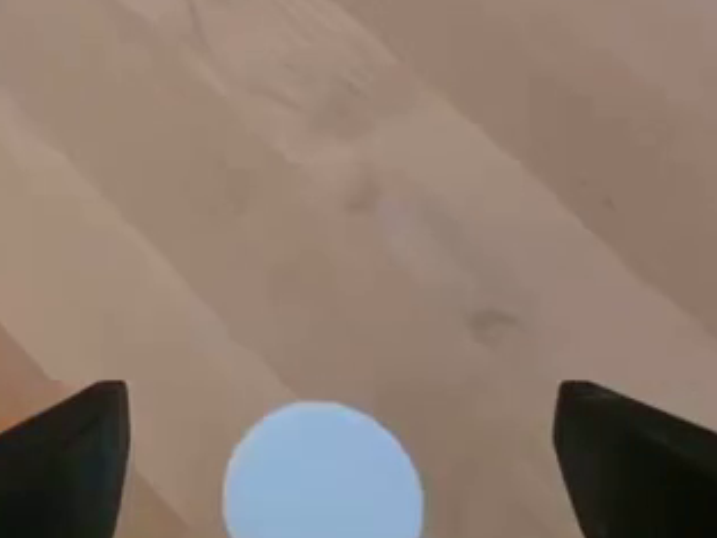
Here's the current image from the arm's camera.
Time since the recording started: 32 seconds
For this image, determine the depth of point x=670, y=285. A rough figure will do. 23 cm.
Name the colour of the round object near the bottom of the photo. Light blue
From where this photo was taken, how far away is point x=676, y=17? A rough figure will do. 25 cm.
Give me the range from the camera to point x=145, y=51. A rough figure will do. 23 cm.
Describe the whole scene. A wooden surface with diagonal planks and a few knots fills the view. A plain, light blue round object sits near the bottom, partly cut off by the edge of the photo. The dark gripper fingers show at the lower left and lower right.
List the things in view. Wooden surface, light blue round object, two dark gripper fingers
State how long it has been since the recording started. 32 seconds
